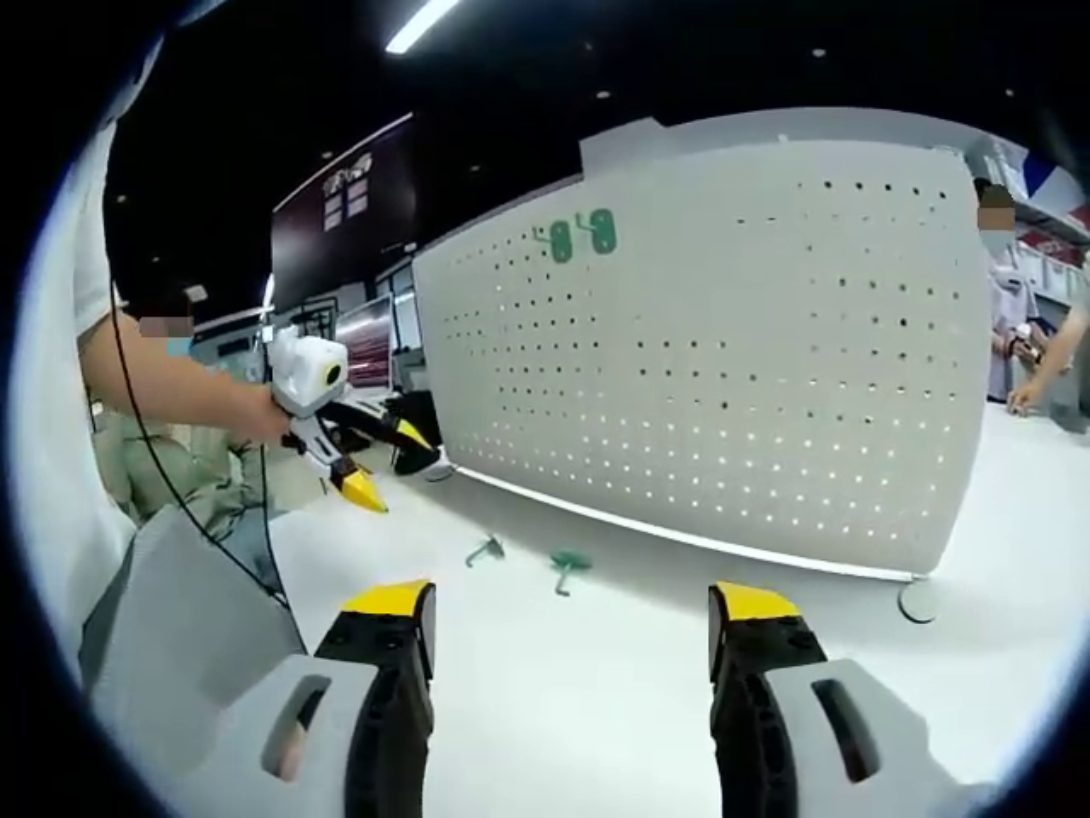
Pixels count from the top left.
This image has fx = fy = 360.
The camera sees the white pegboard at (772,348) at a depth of 247mm.
